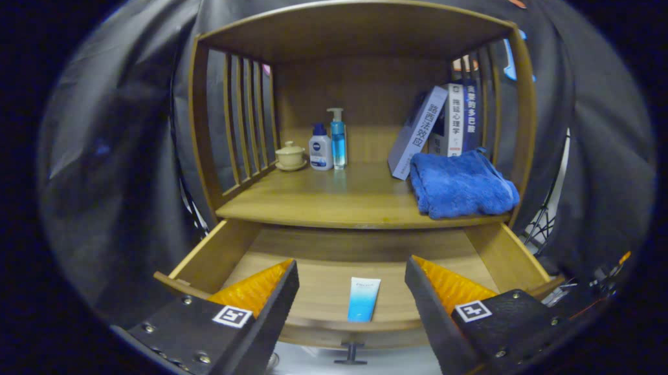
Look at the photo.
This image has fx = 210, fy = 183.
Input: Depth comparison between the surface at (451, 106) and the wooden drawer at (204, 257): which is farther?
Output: It's the surface at (451, 106).
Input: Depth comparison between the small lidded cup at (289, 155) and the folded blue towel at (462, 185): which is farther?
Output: It's the small lidded cup.
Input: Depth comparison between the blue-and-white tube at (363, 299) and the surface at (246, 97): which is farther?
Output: It's the surface at (246, 97).
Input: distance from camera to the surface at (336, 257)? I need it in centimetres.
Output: Close to 39.4 centimetres.
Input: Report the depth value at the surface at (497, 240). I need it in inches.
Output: Approximately 10.7 inches.
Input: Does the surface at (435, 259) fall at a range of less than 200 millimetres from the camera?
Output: no
